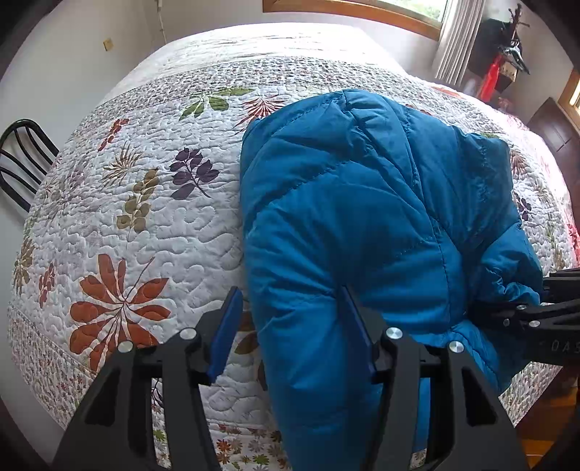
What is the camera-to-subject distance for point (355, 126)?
0.425ft

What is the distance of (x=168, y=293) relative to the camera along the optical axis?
180mm

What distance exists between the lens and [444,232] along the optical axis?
116 mm

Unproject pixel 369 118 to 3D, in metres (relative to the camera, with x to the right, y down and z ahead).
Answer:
(0.053, -0.082, 0.130)

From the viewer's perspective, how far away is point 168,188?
23.2 cm

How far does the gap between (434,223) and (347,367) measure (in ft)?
0.314

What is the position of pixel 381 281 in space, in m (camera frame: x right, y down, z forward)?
(0.049, 0.023, 0.114)

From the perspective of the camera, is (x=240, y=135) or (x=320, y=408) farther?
(x=240, y=135)

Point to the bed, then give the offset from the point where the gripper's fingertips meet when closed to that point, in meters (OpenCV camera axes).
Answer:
(152,232), offset (-0.150, -0.042, 0.078)

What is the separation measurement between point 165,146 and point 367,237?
30.1 cm

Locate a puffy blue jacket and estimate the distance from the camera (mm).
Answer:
[363,225], 116 mm

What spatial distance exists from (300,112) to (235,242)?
125 mm

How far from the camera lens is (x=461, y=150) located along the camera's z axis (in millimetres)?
118

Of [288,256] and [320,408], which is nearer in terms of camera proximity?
[320,408]

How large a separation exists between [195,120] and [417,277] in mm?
349

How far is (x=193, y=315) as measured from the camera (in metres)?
0.172

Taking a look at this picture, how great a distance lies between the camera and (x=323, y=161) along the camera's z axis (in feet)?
0.430

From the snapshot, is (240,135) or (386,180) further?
(240,135)

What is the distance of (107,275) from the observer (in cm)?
18.5
